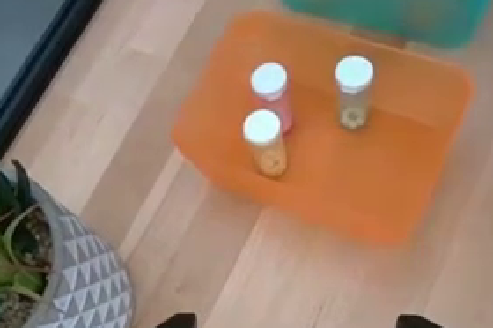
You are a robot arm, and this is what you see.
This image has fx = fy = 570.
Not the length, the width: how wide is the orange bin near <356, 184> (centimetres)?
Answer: Around 13.5 centimetres across.
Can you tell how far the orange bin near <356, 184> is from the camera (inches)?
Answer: Maybe 17.5 inches.
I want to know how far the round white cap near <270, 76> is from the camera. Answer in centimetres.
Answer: Roughly 41.6 centimetres.
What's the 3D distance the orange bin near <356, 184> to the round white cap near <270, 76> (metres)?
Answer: Roughly 0.106 metres.
